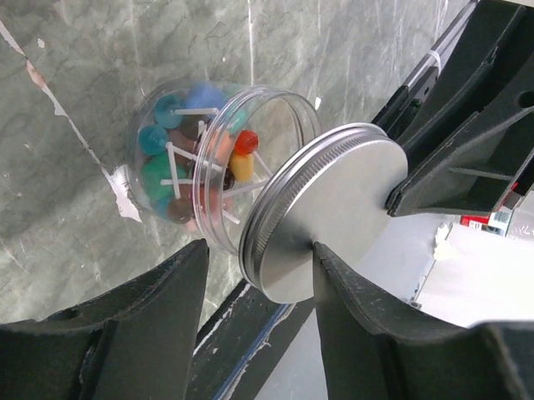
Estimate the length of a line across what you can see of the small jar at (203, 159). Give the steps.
True size ≈ 7.9 cm
Endpoints: (162, 219), (255, 85)
Apparent size = √((255 − 162)² + (219 − 85)²) = 163 px
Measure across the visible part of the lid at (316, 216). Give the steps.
True size ≈ 7.4 cm
Endpoints: (254, 284), (389, 138)
Apparent size = √((389 − 254)² + (284 − 138)²) = 199 px
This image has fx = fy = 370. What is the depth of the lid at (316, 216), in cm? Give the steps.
Distance from the camera = focal length × true size / apparent size = 370 × 7.4 / 199 = 13.8 cm
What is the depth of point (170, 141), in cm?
16.2
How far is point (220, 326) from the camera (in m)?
0.274
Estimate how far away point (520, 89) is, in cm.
17.0
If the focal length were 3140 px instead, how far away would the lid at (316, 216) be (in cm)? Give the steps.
Distance from the camera = focal length × true size / apparent size = 3140 × 7.4 / 199 = 116.8 cm
